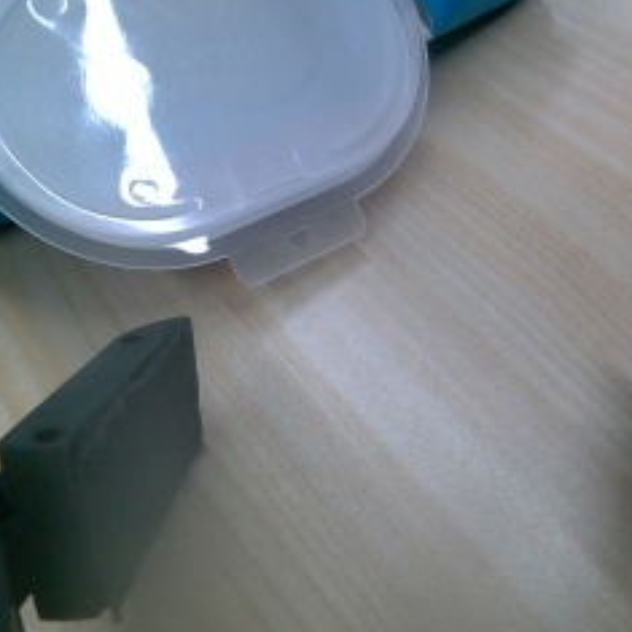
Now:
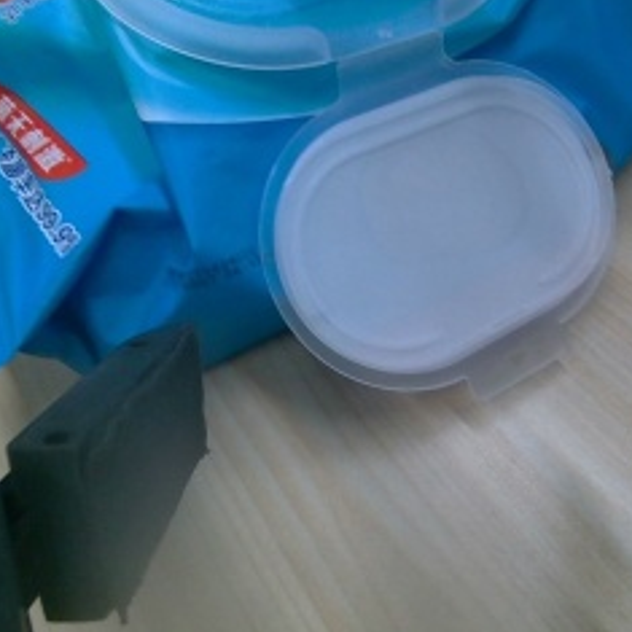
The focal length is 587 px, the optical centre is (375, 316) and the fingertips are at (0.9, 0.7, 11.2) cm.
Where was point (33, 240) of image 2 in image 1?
out of view
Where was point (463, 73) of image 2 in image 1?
out of view
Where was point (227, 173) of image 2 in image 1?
out of view
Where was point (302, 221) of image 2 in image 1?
out of view
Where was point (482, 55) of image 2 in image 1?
out of view
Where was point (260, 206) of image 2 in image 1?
out of view
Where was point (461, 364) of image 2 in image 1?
[222, 240]
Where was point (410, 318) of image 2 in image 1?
[147, 178]
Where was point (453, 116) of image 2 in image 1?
out of view
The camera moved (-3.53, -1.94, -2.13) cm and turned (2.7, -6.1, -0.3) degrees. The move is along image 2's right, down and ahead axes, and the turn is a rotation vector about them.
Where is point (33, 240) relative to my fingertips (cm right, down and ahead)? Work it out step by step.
In image 1: out of view, so can't triangulate
Estimated depth: about 12.2 cm
Right of the camera = (x - centre x) * depth / focal length = (33 - 375) * 12.2 / 587 = -7.1 cm
Down from the camera = (y - centre y) * depth / focal length = (240 - 316) * 12.2 / 587 = -1.6 cm
From the fingertips = (right, down, depth) - fingertips = (-7.1, -1.6, 12.2) - (0.9, 0.7, 11.2) = (-8.0, -2.3, 1.0) cm
If I closed now, would that point be between the fingertips? no
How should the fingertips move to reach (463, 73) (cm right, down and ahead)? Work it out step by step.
In image 1: out of view, so can't triangulate
Estimated depth: about 13.1 cm
Right of the camera = (x - centre x) * depth / focal length = (463 - 375) * 13.1 / 587 = 2.0 cm
Down from the camera = (y - centre y) * depth / focal length = (73 - 316) * 13.1 / 587 = -5.4 cm
From the fingertips = (right, down, depth) - fingertips = (2.0, -5.4, 13.1) - (0.9, 0.7, 11.2) = (1.1, -6.1, 1.9) cm
If I closed now, would that point be between the fingertips? no
